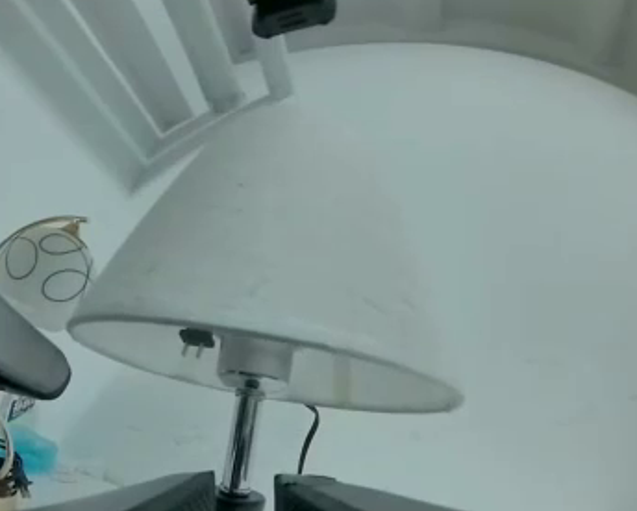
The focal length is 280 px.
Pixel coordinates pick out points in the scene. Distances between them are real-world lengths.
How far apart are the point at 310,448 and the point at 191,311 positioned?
1.217 ft

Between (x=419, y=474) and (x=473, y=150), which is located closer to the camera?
(x=419, y=474)

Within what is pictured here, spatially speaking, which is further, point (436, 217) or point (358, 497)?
point (436, 217)

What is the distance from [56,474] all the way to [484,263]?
0.92m

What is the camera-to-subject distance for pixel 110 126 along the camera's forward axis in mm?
626

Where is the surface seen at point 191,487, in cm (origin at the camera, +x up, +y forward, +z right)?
(-7.5, 6.4, -3.9)

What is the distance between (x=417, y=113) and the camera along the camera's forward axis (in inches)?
32.14

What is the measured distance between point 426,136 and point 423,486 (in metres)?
0.76

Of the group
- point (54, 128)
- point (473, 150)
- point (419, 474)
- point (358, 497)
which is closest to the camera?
point (358, 497)

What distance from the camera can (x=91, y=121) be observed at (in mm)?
559

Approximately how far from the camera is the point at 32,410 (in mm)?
298

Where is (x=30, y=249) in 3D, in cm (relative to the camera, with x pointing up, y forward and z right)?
(2.9, 19.6, -28.3)

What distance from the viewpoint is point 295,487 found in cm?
7.3

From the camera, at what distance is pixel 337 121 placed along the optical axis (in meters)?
0.81

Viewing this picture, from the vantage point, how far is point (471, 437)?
33.8 centimetres

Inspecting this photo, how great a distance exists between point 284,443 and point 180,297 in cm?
37.3

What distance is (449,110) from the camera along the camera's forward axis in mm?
827

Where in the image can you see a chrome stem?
(239,434)
